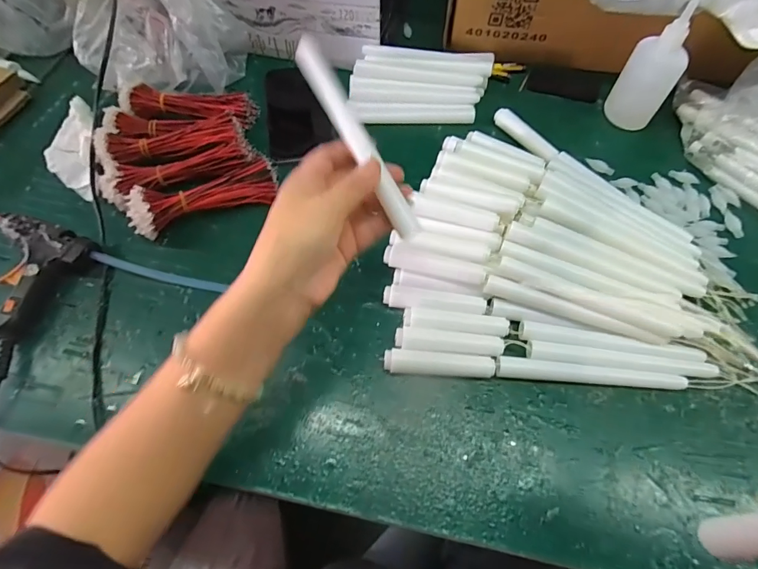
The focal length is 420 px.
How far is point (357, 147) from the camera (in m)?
0.28
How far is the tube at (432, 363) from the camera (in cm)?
34.1
